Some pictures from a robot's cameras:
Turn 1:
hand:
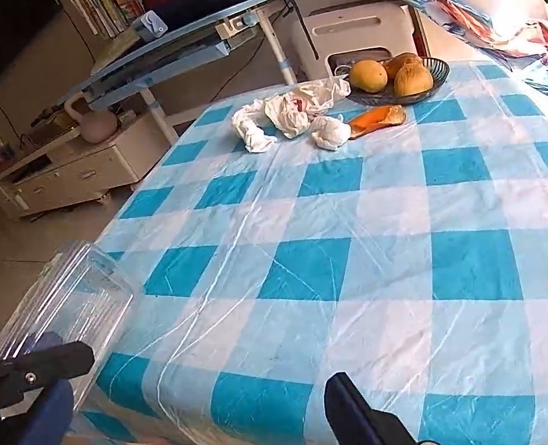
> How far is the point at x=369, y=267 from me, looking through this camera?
From where the picture was taken, the point at x=369, y=267 is about 8.5 inches away.
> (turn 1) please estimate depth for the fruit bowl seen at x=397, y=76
The fruit bowl seen at x=397, y=76 sits 15.2 inches from the camera.
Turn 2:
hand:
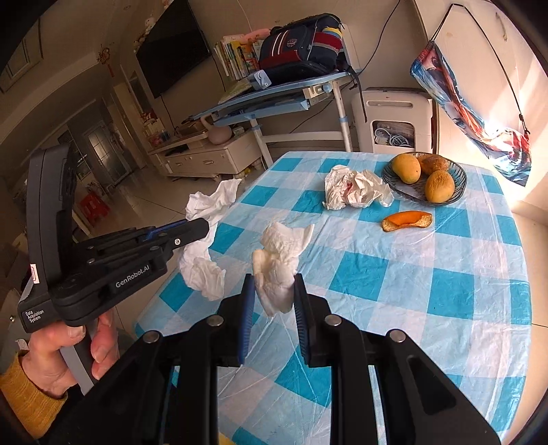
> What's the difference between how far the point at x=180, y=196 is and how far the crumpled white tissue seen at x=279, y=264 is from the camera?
Measured from the camera, the point at x=180, y=196 sits behind the crumpled white tissue seen at x=279, y=264 by 63.7 inches.
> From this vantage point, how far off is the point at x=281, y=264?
The camera depth at the point at x=281, y=264 is 4.8 inches.
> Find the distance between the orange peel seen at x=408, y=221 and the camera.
From the viewpoint of this photo, the orange peel seen at x=408, y=221 is 8.9 inches away.
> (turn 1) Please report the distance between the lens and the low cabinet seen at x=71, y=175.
From where the picture was taken, the low cabinet seen at x=71, y=175 is about 61.4 inches away.
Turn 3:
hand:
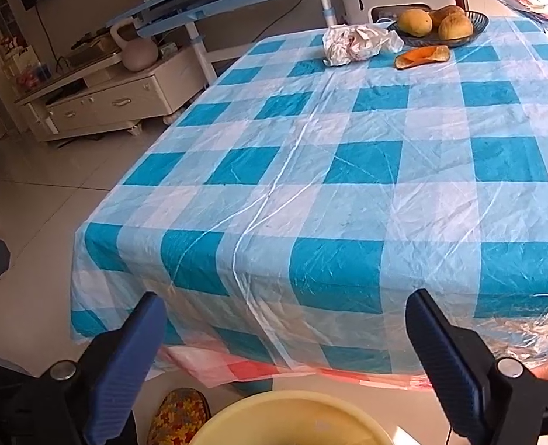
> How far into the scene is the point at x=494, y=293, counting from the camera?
The point at x=494, y=293 sits 6.4 inches from the camera.
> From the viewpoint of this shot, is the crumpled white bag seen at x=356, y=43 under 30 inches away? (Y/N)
Y
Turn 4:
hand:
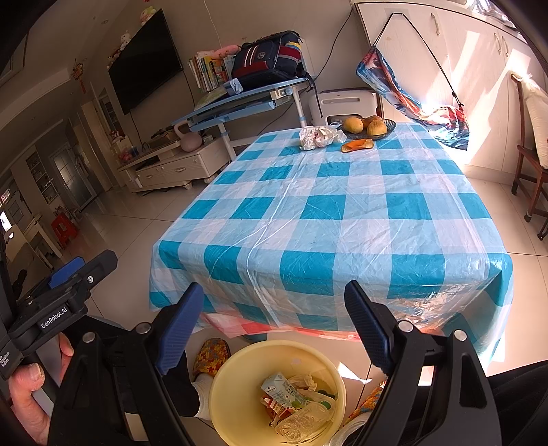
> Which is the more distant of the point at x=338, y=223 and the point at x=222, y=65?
When the point at x=338, y=223 and the point at x=222, y=65 are compared by camera distance, the farther is the point at x=222, y=65.
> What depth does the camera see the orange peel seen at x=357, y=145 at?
Relative to the camera, the orange peel seen at x=357, y=145 sits at a depth of 14.9 inches.
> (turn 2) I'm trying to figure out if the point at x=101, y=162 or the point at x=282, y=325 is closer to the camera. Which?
Between the point at x=101, y=162 and the point at x=282, y=325, the one that comes first in depth is the point at x=282, y=325.
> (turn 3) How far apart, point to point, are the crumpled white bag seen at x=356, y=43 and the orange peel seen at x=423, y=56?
The orange peel seen at x=423, y=56 lies at a distance from the crumpled white bag seen at x=356, y=43 of about 3.6 inches.
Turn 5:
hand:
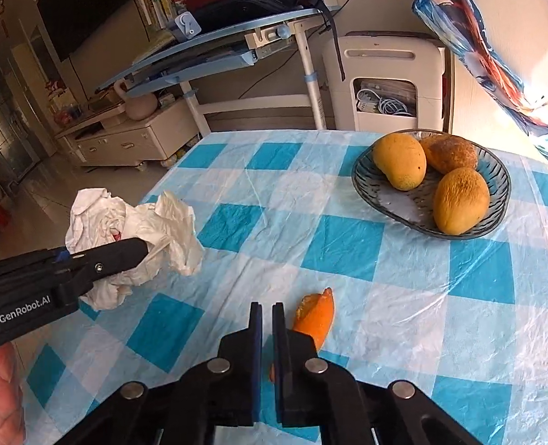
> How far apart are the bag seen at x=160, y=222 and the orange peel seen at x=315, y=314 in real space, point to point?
distance from the bag seen at x=160, y=222 to the orange peel seen at x=315, y=314 is roughly 4.4 inches
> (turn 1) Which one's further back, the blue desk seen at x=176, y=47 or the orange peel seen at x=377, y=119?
Out of the blue desk seen at x=176, y=47 and the orange peel seen at x=377, y=119, the one further from the camera is the blue desk.
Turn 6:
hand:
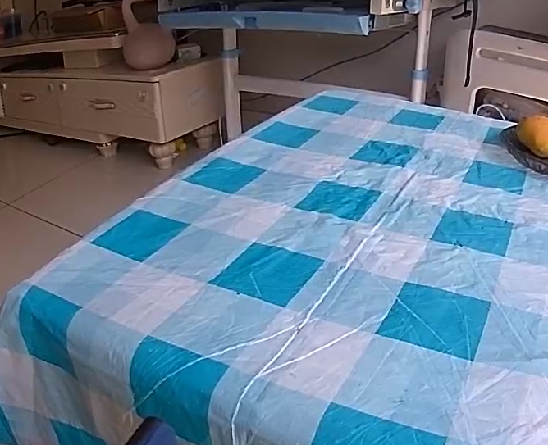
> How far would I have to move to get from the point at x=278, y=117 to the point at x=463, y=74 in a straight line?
The actual distance between the point at x=278, y=117 and the point at x=463, y=74 is close to 26.0 inches.
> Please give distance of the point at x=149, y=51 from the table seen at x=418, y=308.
distance from the point at x=149, y=51 to the table seen at x=418, y=308 is roughly 55.3 inches
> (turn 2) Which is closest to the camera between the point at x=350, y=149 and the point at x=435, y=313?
Of the point at x=350, y=149 and the point at x=435, y=313, the one in front from the camera's view is the point at x=435, y=313.
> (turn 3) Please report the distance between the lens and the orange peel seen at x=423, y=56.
By my estimate, the orange peel seen at x=423, y=56 is 14.3 inches from the camera.
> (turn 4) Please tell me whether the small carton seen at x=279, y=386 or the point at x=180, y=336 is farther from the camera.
Comparing the small carton seen at x=279, y=386 with the point at x=180, y=336, the object at greater depth is the small carton seen at x=279, y=386.
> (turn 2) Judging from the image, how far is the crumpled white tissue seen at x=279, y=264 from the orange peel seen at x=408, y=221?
Measured point to point, the crumpled white tissue seen at x=279, y=264 and the orange peel seen at x=408, y=221 are 7.7 inches apart.
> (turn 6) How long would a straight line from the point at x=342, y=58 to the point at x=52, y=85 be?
Taking depth into account, the point at x=342, y=58 and the point at x=52, y=85 are 43.6 inches apart.
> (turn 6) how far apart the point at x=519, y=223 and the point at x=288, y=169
The distance from the point at x=519, y=223 to the point at x=288, y=169 is 8.2 inches.
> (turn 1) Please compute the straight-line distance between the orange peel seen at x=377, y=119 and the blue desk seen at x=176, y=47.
The blue desk seen at x=176, y=47 lies at a distance from the orange peel seen at x=377, y=119 of about 29.4 inches.
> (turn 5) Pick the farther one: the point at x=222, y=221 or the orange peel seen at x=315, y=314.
Comparing the orange peel seen at x=315, y=314 and the point at x=222, y=221, the more distant object is the point at x=222, y=221.
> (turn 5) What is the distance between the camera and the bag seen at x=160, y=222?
The depth of the bag seen at x=160, y=222 is 6.4 inches.
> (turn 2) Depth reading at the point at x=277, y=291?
The z-distance from the camera to the point at x=277, y=291 is 4.7 inches.
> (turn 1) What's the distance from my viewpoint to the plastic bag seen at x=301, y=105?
The plastic bag seen at x=301, y=105 appears at a camera distance of 16.1 inches.
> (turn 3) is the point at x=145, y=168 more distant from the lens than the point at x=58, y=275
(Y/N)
N
